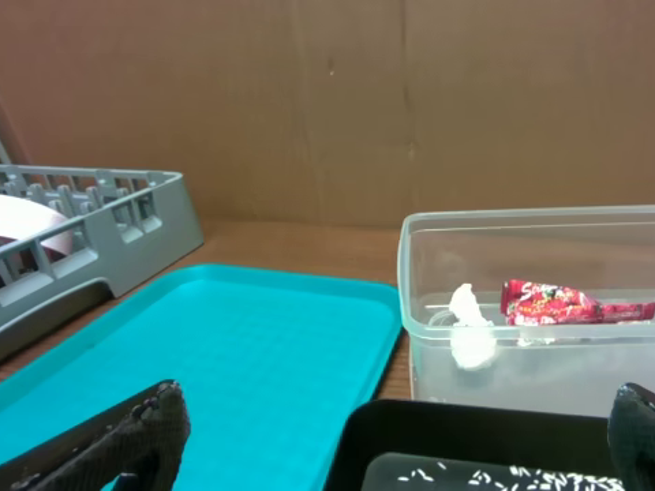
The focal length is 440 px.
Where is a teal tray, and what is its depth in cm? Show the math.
Position in the image: (236, 356)
Endpoints: (8, 377), (381, 377)
Apparent size = 381 - 8 = 373 px
Real size ~ 31.4 cm
Depth = focal length * real size / apparent size = 440 * 31.4 / 373 = 37.0 cm
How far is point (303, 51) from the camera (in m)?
0.580
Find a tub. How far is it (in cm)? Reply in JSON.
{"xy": [579, 368], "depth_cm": 26.7}
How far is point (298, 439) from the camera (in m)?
0.314
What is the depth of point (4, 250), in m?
0.401
